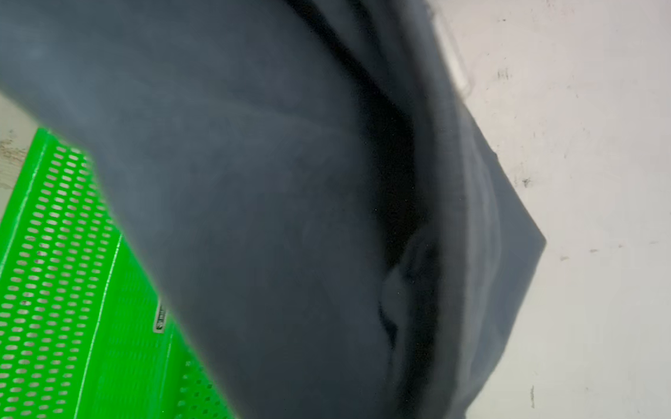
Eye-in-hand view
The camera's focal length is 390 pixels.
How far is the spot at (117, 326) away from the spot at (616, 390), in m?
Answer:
0.425 meters
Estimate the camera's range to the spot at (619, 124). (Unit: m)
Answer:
0.236 meters
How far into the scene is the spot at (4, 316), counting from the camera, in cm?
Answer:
37.5 centimeters
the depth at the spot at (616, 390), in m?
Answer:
0.200 meters
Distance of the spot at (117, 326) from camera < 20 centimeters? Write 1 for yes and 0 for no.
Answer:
0
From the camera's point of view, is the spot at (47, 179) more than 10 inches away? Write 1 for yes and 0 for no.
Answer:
1
